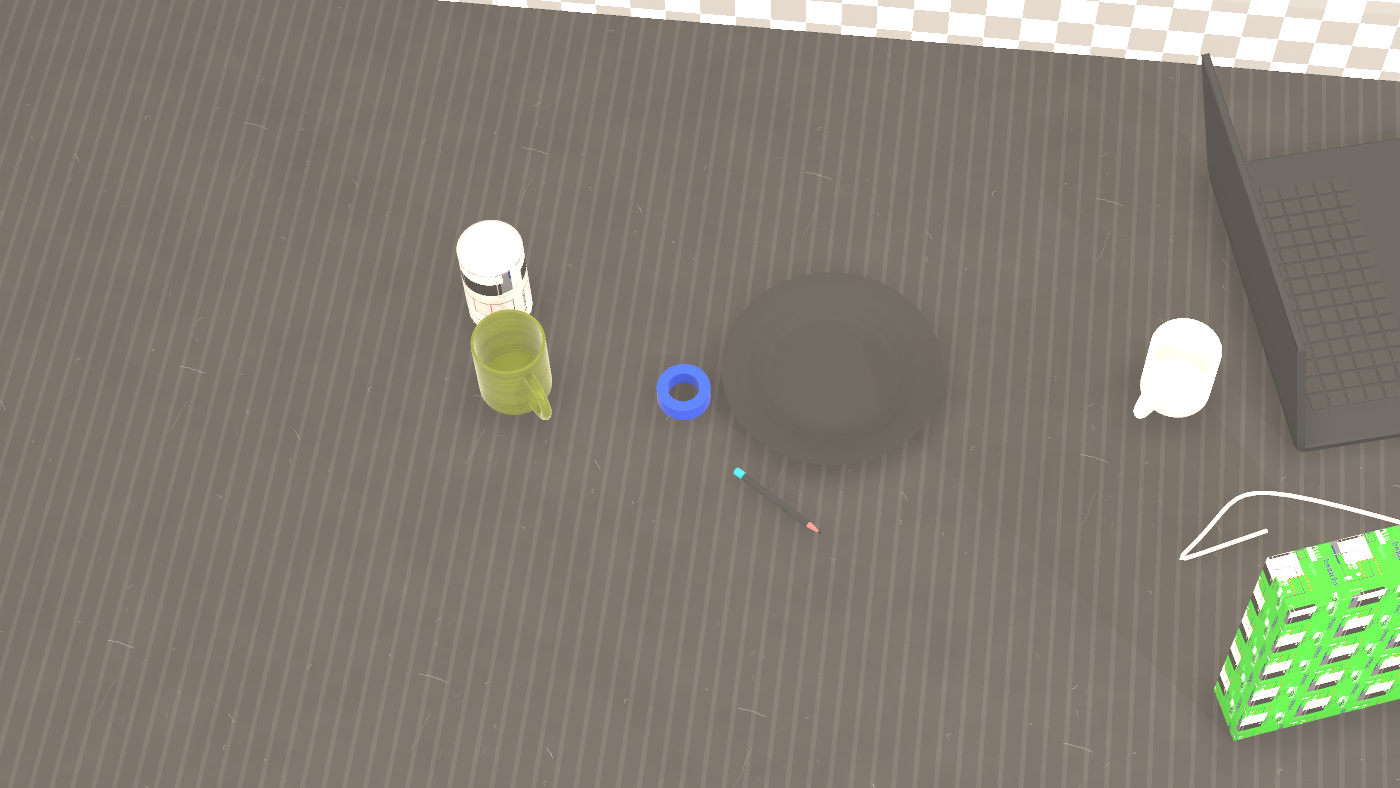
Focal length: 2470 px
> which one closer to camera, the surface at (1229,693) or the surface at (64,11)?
surface at (1229,693)
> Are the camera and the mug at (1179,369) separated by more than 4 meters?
Nope.
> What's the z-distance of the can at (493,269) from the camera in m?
2.43
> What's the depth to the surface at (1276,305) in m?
2.32
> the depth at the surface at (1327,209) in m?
2.57
